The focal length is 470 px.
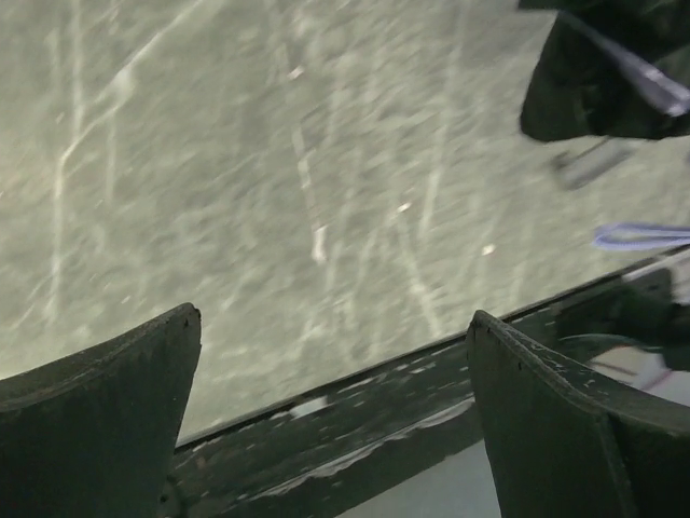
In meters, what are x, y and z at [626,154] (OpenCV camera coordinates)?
(0.320, -0.118, 0.518)

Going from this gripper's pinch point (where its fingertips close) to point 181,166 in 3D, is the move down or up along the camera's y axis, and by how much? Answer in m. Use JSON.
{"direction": "up", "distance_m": 0.084}

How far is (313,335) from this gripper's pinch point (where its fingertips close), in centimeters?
24.9

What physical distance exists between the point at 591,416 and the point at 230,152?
318mm

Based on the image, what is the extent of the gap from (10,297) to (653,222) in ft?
2.147

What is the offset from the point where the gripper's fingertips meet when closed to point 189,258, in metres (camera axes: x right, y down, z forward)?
(-0.111, -0.019, 0.195)

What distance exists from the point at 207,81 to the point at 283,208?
10.6 centimetres

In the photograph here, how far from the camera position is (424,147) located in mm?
412

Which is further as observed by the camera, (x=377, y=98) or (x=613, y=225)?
(x=613, y=225)

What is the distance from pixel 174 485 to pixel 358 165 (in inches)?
11.50

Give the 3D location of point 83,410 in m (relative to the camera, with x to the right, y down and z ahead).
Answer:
(-0.047, 0.028, 0.085)

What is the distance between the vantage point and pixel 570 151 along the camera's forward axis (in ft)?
1.593

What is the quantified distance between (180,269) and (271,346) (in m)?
0.095

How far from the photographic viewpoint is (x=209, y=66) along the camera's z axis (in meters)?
0.332

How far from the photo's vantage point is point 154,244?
0.333m

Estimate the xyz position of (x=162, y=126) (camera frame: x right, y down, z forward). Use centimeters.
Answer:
(-12.7, -9.2, 32.5)

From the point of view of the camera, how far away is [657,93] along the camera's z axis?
0.621 ft

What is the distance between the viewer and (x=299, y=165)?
1.209ft

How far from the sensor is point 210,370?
1.187ft

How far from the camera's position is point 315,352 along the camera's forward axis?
396 millimetres

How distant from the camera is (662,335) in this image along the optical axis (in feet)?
1.532

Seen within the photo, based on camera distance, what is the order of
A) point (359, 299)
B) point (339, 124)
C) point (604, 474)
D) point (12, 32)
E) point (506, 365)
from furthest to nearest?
point (359, 299)
point (339, 124)
point (12, 32)
point (506, 365)
point (604, 474)

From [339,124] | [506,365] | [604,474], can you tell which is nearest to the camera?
[604,474]

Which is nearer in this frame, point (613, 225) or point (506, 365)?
point (506, 365)

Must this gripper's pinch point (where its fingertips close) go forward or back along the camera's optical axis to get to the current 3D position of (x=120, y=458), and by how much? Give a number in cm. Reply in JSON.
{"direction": "back", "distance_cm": 5.2}

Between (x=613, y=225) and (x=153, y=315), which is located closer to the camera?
(x=153, y=315)

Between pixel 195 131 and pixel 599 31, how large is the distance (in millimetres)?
256
